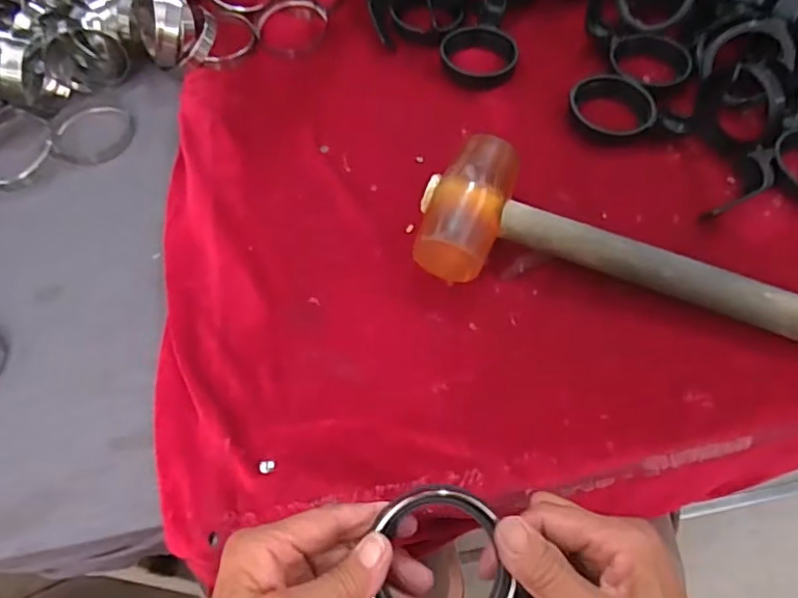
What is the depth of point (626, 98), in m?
0.504
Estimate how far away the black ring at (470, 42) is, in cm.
55.4
